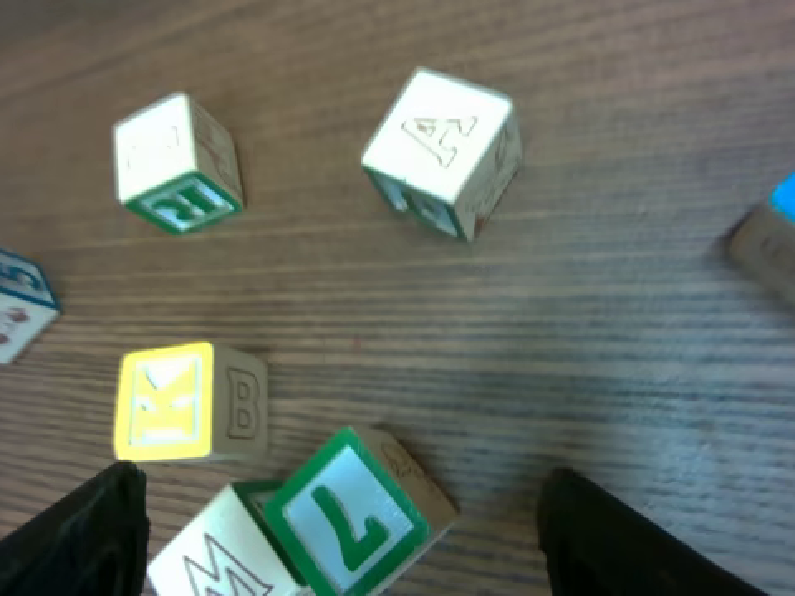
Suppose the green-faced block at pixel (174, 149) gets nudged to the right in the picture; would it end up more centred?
Yes.
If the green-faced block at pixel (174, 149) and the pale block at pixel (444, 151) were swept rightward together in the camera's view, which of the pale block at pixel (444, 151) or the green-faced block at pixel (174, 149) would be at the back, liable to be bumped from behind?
The green-faced block.
